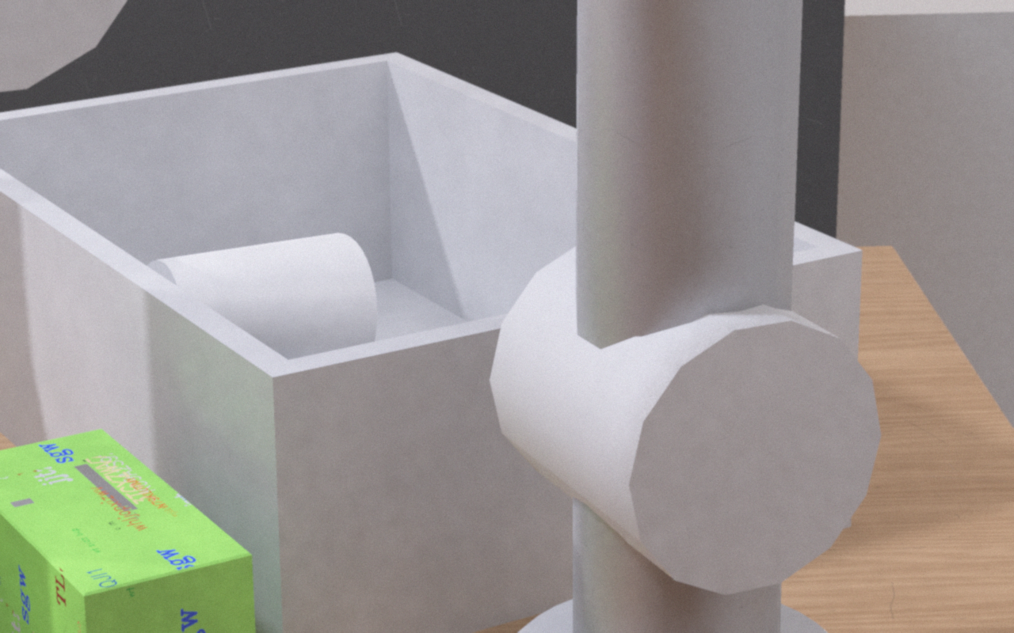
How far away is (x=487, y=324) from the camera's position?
960 mm

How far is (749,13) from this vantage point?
788 mm

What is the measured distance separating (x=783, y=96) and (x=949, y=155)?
3962 mm

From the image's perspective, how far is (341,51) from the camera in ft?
5.18

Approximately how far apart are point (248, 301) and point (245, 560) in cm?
22.0

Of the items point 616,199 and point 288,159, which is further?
point 288,159

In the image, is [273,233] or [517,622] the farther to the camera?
[273,233]

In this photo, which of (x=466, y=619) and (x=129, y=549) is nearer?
(x=129, y=549)

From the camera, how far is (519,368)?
871 mm

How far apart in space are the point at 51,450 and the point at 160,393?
0.186 ft

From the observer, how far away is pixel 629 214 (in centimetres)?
81.3

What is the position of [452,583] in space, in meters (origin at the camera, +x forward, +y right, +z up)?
(0.979, -0.020, -0.100)

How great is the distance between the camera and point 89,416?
1.08 meters

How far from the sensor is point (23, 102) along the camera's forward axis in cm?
157.6

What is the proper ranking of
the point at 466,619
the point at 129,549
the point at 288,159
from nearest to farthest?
the point at 129,549 → the point at 466,619 → the point at 288,159

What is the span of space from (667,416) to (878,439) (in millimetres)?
81

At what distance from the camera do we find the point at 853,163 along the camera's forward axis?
465.7 cm

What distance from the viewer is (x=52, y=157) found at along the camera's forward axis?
4.092ft

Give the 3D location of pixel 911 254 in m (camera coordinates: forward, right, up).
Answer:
(4.178, 0.644, 0.099)

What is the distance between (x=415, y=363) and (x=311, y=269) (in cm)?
16.8

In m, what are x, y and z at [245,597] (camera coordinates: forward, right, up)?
(0.884, -0.088, -0.095)

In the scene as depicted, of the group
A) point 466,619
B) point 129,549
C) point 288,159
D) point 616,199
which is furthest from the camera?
point 288,159

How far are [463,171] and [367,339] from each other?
7.72 inches
